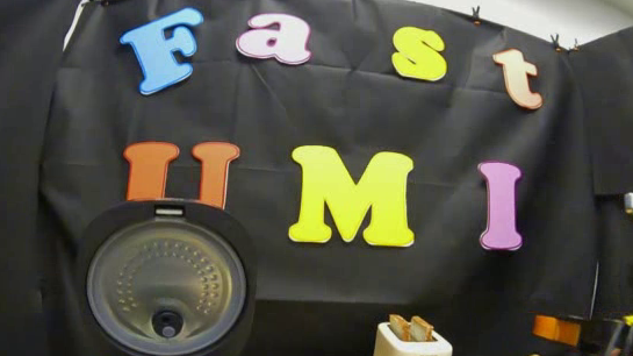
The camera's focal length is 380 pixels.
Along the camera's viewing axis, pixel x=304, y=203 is 92 centimeters out.
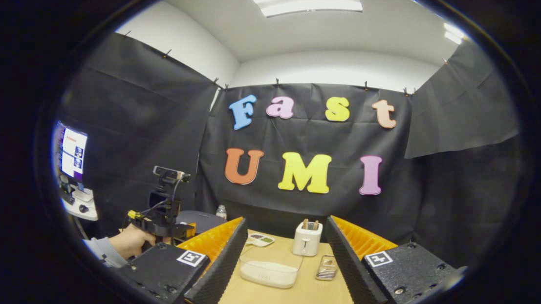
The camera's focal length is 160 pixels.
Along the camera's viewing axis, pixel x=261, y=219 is 106 centimeters out.
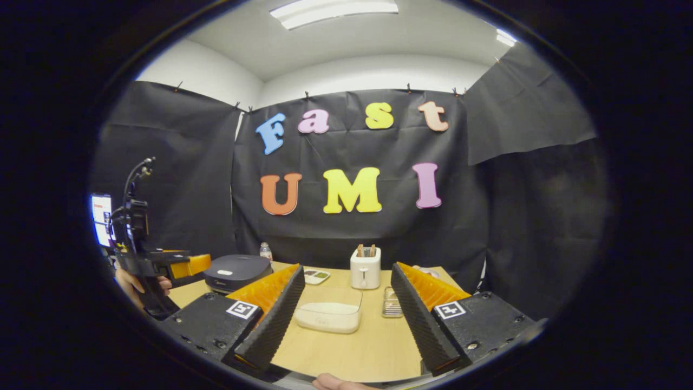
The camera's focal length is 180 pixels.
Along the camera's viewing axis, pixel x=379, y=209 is 104 centimeters out.
